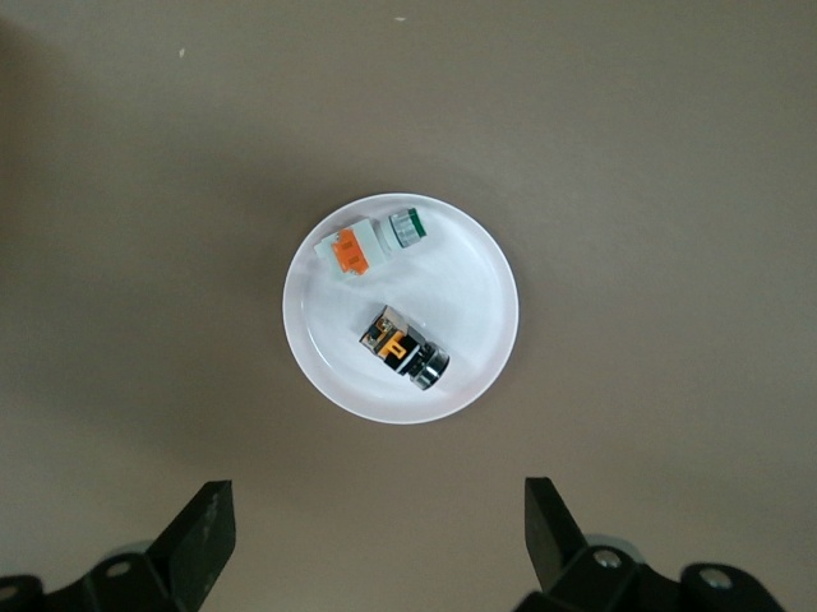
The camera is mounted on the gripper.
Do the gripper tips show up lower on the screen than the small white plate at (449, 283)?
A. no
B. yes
B. yes
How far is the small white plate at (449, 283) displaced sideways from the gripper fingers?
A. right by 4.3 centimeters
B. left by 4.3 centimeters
A. right by 4.3 centimeters
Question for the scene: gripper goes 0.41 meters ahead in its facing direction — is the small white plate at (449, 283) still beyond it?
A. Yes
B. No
B. No
